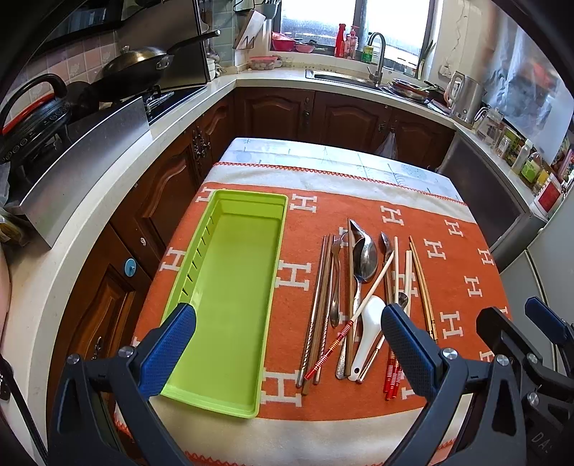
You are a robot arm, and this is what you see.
Question: Give the depth of the spot at pixel x=348, y=224 relative to the camera. (in centimetres) Digits only.
Answer: 36

Question: Please tell me the depth of the spot at pixel x=306, y=288 as seen from the camera. (in centimetres) Digits only.
Answer: 29

Question: Tell me the distance from the viewpoint to the spot at pixel x=404, y=208. (in centimetres) Digits only.
Answer: 41

